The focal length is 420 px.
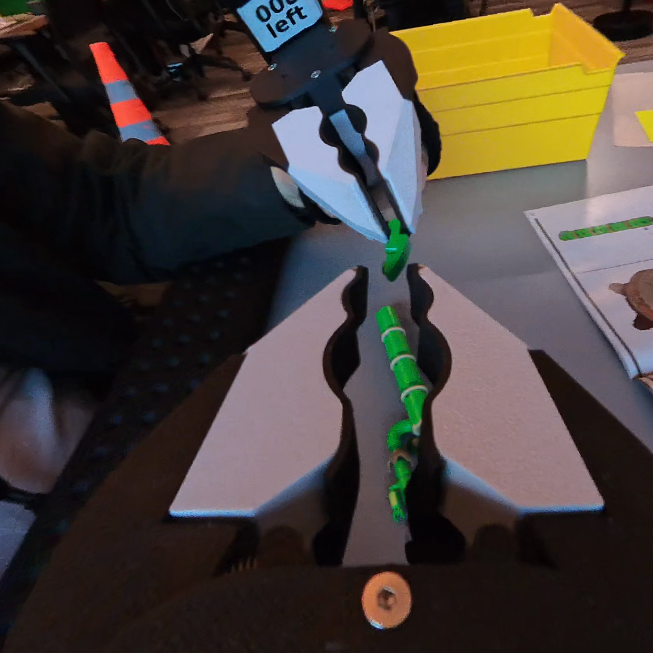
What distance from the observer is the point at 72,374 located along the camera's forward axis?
413 millimetres

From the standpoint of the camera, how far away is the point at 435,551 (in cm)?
21.4

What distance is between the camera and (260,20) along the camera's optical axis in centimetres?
22.5

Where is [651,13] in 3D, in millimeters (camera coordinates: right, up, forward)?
(2102, 2032, 2320)

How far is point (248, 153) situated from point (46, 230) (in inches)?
7.05

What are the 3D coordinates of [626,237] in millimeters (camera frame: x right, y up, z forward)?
(253, 75, 315)

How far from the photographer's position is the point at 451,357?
0.090 metres

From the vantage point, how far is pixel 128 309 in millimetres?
442

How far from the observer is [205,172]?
37.2 centimetres

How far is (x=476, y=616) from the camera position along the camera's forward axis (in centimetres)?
4.8

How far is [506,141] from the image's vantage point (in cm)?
39.6

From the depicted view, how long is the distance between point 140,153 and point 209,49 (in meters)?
4.347

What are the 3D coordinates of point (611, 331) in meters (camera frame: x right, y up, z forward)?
(0.195, -0.003, 0.260)

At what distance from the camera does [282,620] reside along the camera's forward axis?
52 mm
